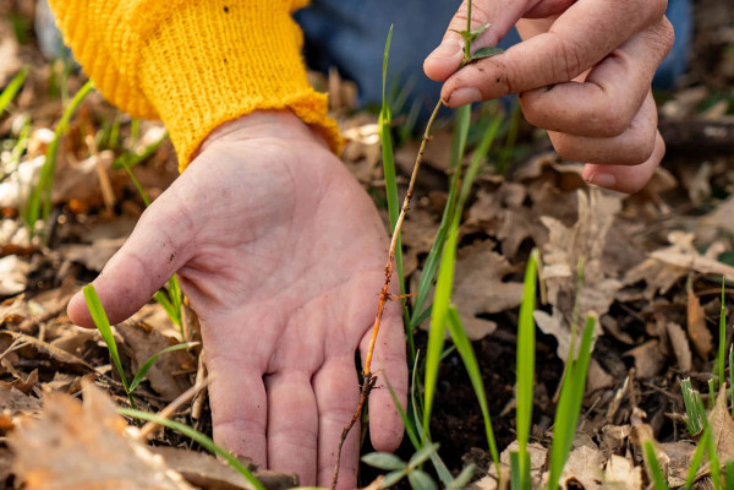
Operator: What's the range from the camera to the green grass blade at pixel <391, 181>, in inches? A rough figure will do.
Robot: The green grass blade at pixel <391, 181> sits about 14 in away.
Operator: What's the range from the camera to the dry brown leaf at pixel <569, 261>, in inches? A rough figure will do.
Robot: The dry brown leaf at pixel <569, 261> sits about 17 in away.
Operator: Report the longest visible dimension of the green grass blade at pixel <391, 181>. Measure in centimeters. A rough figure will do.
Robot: I'd say 12 cm.
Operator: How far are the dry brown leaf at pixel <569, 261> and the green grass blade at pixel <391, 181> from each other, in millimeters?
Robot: Around 107 mm, point to point.
